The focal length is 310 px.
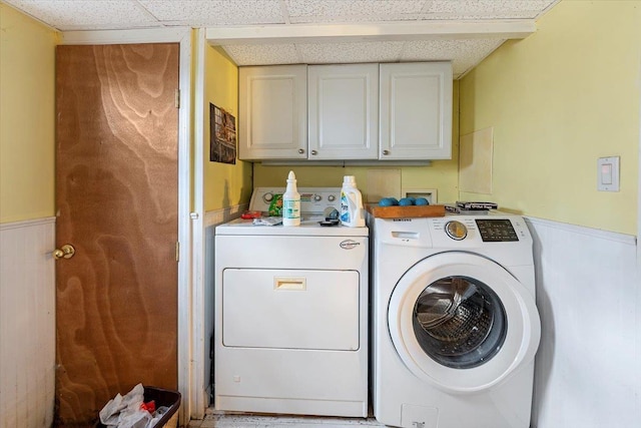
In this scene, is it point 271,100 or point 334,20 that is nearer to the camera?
point 334,20

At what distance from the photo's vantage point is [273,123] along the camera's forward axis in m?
2.02

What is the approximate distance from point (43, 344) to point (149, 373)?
1.71 ft

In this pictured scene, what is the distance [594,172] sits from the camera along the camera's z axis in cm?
116

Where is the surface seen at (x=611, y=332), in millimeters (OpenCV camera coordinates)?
(1005, 408, 1088)

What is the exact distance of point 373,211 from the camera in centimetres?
157

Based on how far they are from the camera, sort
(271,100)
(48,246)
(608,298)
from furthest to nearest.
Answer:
(271,100) > (48,246) > (608,298)

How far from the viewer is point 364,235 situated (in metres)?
1.53

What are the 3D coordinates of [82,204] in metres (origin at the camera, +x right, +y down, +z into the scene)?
(-1.19, -0.05, 1.58)

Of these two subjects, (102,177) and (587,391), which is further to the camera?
(102,177)

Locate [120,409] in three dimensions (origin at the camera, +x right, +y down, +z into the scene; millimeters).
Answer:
(-940, 919, 1481)

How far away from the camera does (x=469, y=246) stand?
142 centimetres

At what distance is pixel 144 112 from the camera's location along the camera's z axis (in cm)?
155

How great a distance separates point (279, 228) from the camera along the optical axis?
1560 millimetres

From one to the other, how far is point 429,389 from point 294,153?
1.48 m

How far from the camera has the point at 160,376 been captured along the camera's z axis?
5.22ft

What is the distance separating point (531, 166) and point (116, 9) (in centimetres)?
205

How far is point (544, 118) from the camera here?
1.43m

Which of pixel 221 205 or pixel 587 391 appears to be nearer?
pixel 587 391

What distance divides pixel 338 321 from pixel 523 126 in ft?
4.41

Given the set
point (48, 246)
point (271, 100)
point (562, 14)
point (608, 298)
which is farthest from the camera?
point (271, 100)

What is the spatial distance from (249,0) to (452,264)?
1439 mm

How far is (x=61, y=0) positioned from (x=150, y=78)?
41 centimetres
